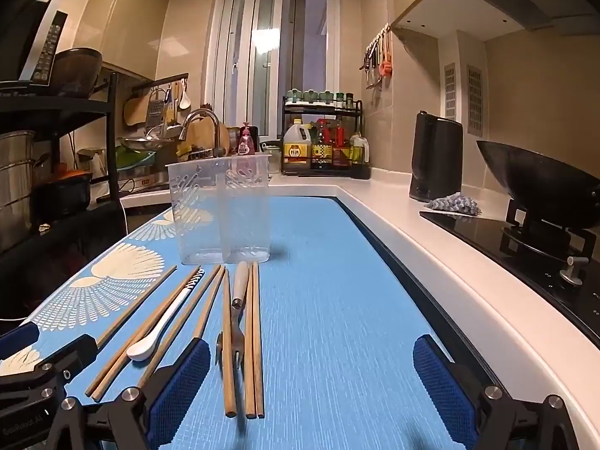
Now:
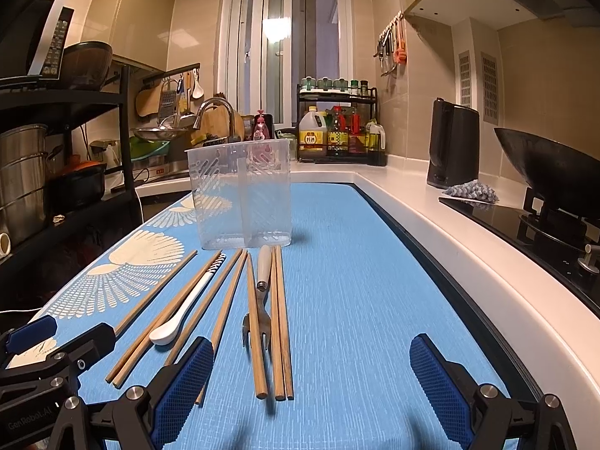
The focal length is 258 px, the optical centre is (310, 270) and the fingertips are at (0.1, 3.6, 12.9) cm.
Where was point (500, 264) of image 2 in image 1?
[479, 281]
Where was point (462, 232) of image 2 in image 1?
[441, 247]
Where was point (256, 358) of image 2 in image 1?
[227, 376]
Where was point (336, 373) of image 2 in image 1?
[307, 391]
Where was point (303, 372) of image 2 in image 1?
[274, 390]
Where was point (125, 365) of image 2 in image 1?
[103, 380]
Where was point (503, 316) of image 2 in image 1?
[480, 334]
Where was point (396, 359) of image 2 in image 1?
[368, 377]
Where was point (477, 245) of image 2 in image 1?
[456, 261]
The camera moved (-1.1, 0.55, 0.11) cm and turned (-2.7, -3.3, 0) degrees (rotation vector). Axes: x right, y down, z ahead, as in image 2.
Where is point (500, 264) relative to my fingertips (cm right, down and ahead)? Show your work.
Match in image 1: (479, 281)
Lens distortion: too large to triangulate
Estimated depth ≈ 20.6 cm
Right of the camera ≈ 19.0 cm
Down from the camera ≈ -0.5 cm
From the fingertips = (right, down, depth) − fingertips = (19.0, -0.5, 20.6) − (0.1, 3.6, 12.9) = (18.9, -4.1, 7.7) cm
Between the fingers? no
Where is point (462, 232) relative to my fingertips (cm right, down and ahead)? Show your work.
Match in image 1: (441, 247)
Lens distortion: too large to triangulate
Estimated depth ≈ 28.8 cm
Right of the camera ≈ 19.5 cm
Down from the camera ≈ -4.9 cm
From the fingertips = (right, down, depth) − fingertips = (19.5, -4.9, 28.8) − (0.1, 3.6, 12.9) = (19.4, -8.5, 15.9) cm
Between the fingers? no
